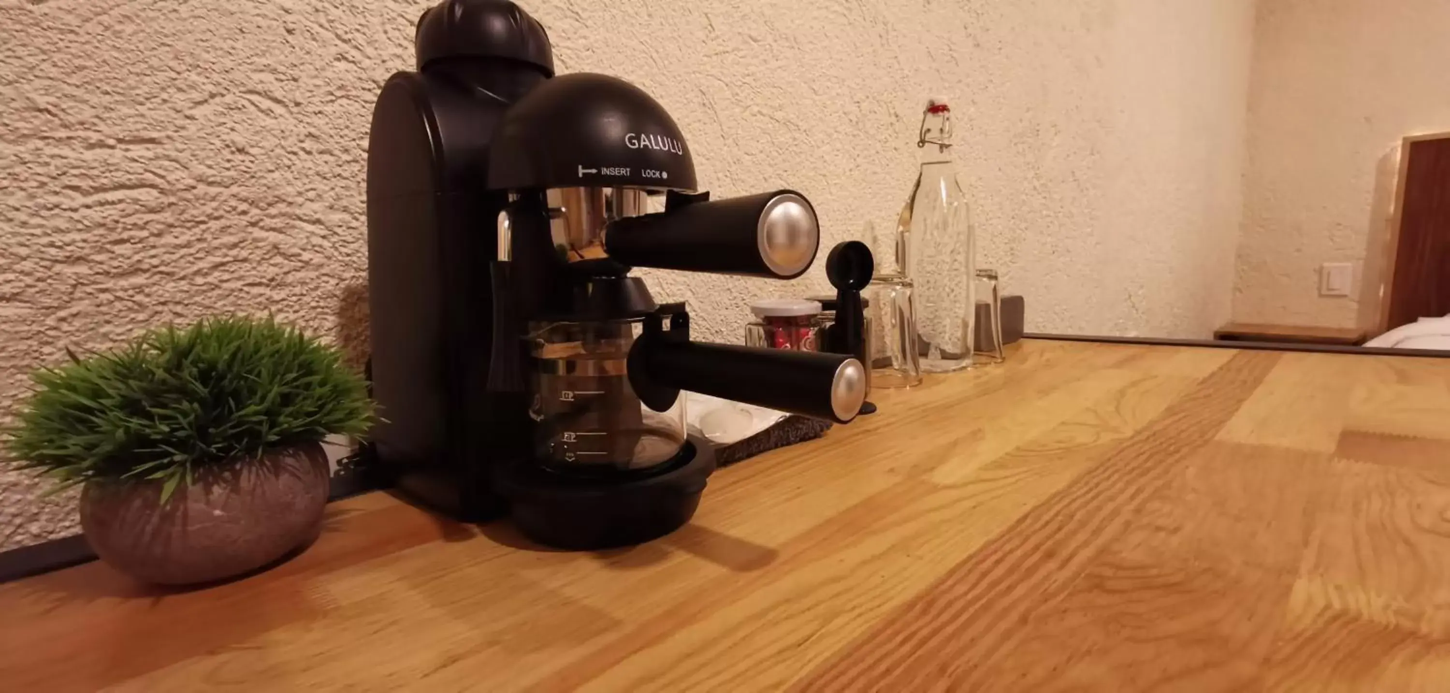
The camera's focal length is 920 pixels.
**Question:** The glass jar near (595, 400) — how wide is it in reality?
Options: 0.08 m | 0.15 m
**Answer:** 0.08 m

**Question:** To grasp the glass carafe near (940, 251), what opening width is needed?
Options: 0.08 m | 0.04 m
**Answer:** 0.08 m

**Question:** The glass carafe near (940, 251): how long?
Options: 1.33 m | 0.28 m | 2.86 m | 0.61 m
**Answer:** 0.28 m

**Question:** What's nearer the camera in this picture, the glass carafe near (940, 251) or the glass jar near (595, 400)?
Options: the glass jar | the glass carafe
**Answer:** the glass jar

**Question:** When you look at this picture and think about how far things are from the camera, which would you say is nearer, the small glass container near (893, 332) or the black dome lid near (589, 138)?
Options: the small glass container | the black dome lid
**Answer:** the black dome lid

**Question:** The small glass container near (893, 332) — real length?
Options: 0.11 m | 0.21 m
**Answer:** 0.11 m

